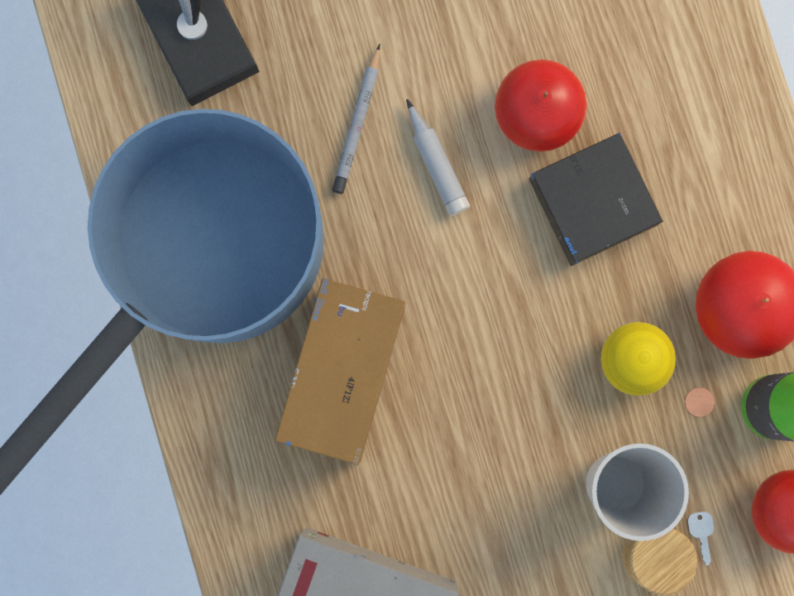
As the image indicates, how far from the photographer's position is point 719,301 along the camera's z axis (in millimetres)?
1024

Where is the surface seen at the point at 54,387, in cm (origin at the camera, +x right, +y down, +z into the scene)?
(-24.5, 6.4, 98.0)

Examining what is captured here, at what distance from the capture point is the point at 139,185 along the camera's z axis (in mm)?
1093

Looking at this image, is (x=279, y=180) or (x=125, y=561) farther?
(x=125, y=561)

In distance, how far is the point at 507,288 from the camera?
3.577 ft

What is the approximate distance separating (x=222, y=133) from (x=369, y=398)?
0.241 m

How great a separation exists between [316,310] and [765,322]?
332mm

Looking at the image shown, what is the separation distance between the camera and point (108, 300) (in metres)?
1.954

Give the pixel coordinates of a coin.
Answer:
[699, 401]

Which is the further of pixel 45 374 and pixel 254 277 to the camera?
pixel 45 374

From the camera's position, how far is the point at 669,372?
1041mm

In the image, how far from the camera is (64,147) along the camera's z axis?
197.2cm

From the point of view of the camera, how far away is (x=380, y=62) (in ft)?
3.626

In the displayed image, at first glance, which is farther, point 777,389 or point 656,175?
point 656,175

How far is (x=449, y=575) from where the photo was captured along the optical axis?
3.517 feet

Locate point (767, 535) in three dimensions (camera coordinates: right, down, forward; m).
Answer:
(0.279, 0.179, 1.033)

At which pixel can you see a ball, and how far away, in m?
[638,358], 1.029 m

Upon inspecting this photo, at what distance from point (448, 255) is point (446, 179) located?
0.061 meters

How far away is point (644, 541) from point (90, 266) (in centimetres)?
113.8
